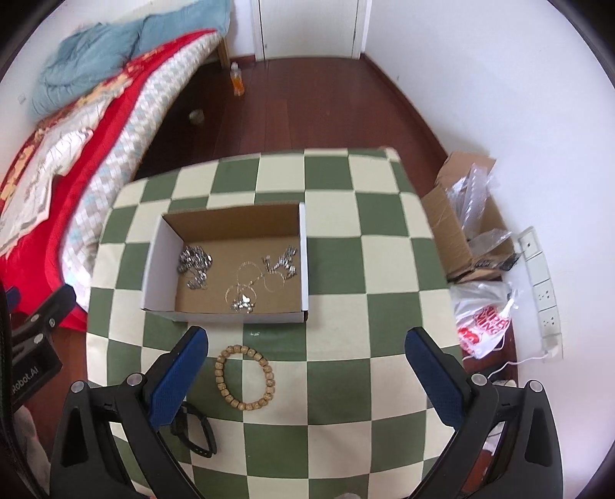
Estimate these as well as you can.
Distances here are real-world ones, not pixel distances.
Can you measure point (x=486, y=332) to point (x=137, y=297)? Roughly is fine. Reply in plain English.
That's roughly 31 inches.
how much further back is point (x=486, y=332) compared to point (x=137, y=297)
Roughly is fine. Reply in plain English.
It's 9 inches deeper.
Order point (x=247, y=227) and point (x=299, y=102) by distance to the camera: which is closest? Reply in plain English.
It looks like point (x=247, y=227) is nearer.
depth from camera for point (x=258, y=66)
Roughly is fine. Reply in plain English.
55 inches from the camera.
